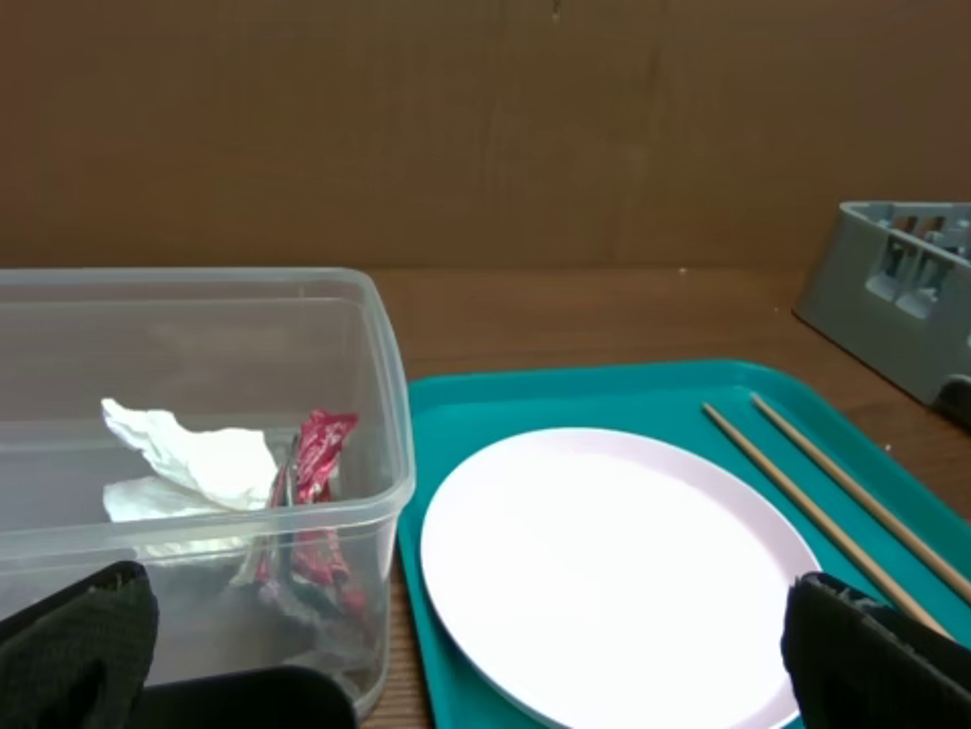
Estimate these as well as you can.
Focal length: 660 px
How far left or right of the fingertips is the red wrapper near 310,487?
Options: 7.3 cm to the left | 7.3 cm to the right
7.3 cm to the left

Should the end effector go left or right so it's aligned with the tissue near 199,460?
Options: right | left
left

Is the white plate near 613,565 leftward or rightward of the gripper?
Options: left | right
right

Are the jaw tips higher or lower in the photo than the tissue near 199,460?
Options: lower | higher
lower

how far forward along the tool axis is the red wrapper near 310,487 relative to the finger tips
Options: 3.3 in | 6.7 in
6.7 in

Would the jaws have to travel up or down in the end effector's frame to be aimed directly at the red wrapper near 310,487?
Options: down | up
down

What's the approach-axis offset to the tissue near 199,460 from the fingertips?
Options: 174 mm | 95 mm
174 mm

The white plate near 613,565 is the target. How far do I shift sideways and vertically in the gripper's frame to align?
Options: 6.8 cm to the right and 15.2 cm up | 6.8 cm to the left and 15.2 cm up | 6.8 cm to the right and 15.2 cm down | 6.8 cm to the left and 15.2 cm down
6.8 cm to the right and 15.2 cm down

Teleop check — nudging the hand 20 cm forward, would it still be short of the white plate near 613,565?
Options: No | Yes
No

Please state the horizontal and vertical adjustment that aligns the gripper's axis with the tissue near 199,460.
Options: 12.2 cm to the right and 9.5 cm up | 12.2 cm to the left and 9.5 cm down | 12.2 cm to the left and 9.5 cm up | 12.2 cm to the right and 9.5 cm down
12.2 cm to the left and 9.5 cm down

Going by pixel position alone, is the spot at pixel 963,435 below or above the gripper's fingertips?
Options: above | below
above

